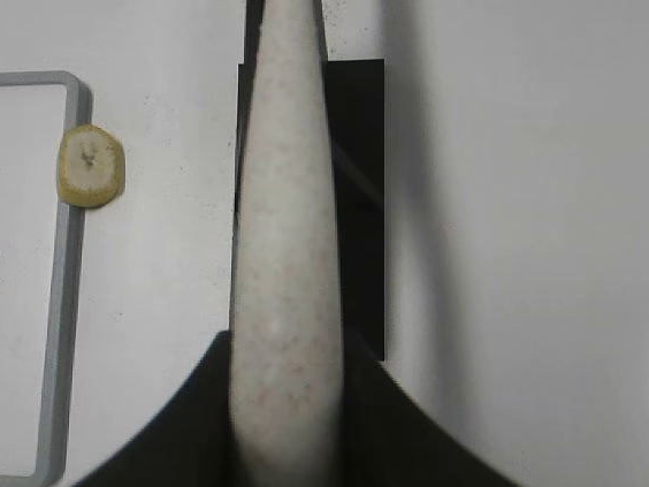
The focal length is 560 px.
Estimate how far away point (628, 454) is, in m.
0.266
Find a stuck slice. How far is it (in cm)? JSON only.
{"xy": [90, 154], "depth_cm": 30.5}
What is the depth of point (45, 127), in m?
0.317
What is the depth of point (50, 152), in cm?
31.4
